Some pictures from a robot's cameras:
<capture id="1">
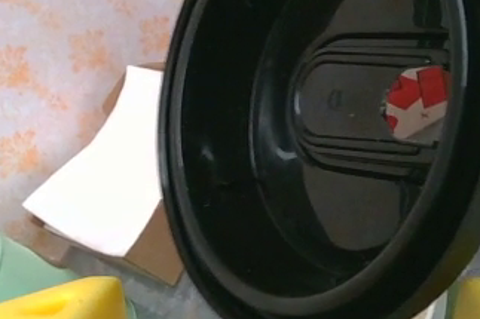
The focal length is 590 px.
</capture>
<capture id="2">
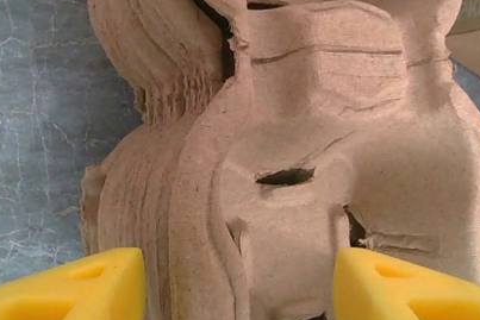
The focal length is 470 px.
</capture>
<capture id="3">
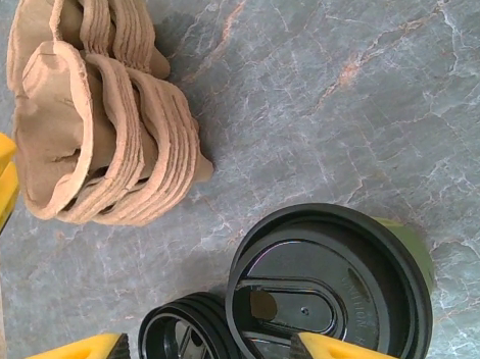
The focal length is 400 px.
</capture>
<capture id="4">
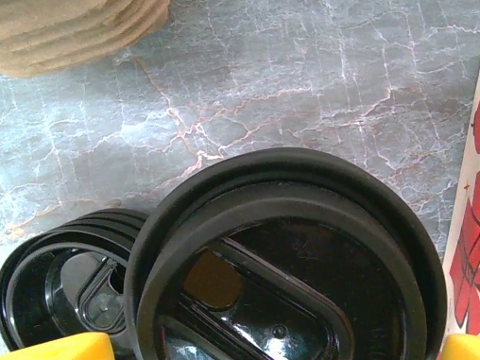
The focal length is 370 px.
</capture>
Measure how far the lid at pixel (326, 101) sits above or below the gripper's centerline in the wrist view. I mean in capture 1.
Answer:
up: 13 mm
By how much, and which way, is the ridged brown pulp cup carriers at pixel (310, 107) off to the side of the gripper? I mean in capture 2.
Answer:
right: 17 mm
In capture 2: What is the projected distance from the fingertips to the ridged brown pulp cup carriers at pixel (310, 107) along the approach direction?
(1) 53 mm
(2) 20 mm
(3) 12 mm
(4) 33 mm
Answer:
(4)
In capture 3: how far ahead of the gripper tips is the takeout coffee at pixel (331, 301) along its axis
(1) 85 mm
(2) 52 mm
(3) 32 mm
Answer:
(2)
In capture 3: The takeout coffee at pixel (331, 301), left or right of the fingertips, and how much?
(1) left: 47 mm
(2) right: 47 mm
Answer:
(2)
